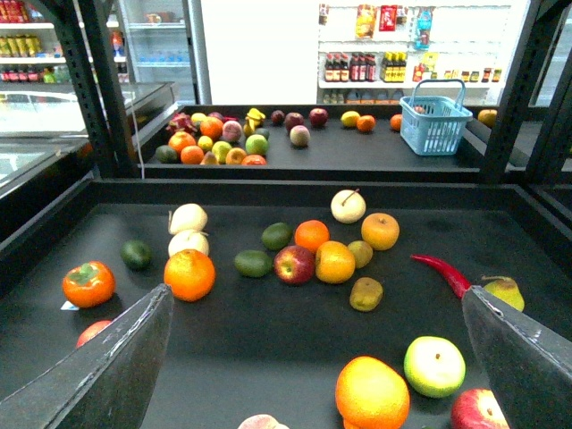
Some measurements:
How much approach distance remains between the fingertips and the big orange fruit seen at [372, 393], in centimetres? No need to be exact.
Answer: about 20 cm
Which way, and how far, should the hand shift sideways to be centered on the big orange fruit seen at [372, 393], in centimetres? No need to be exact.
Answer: 10 cm to the right
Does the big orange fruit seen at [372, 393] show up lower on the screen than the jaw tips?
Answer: yes
